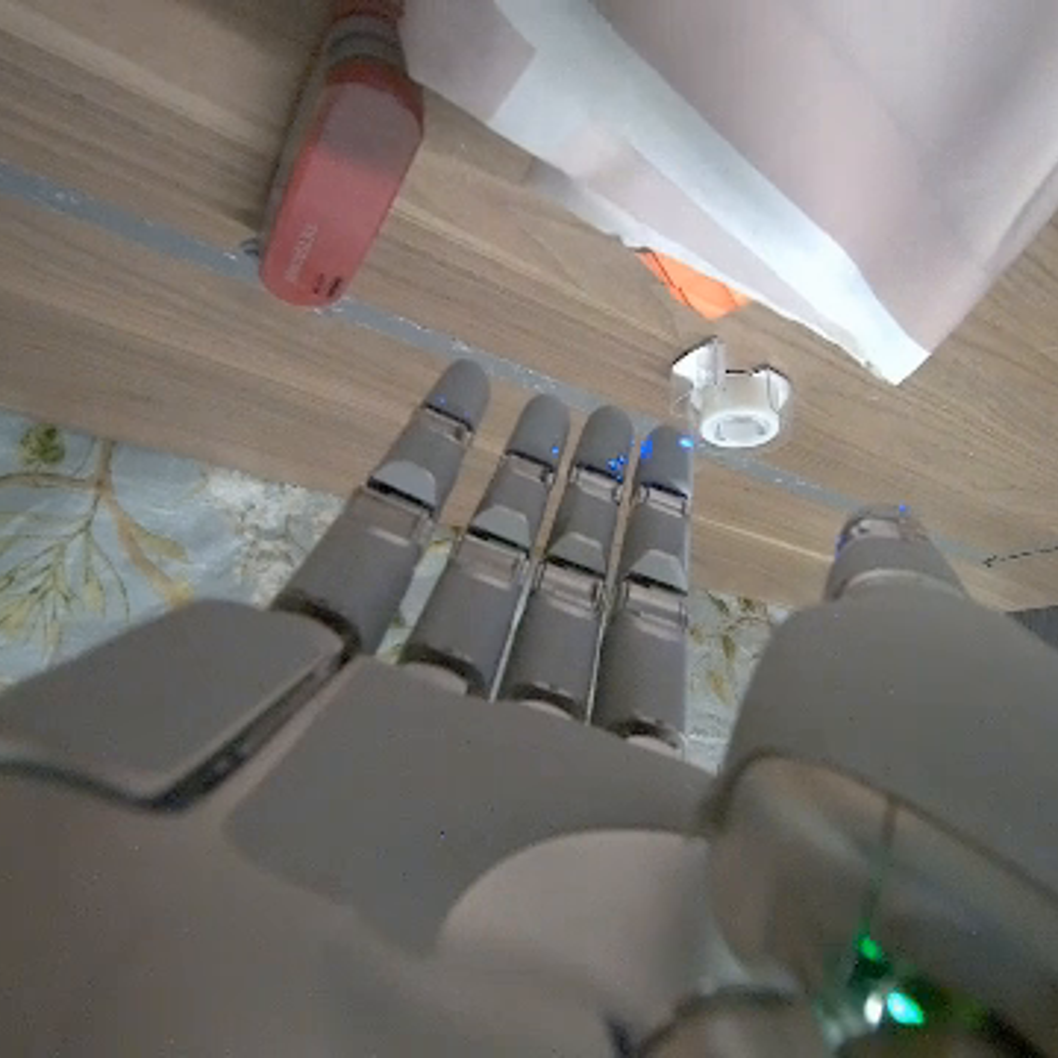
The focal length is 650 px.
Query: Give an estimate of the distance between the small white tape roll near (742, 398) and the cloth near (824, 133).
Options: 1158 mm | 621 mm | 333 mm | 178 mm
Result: 178 mm
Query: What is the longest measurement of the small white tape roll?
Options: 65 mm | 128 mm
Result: 65 mm
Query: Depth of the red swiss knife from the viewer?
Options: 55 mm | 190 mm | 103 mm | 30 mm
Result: 190 mm
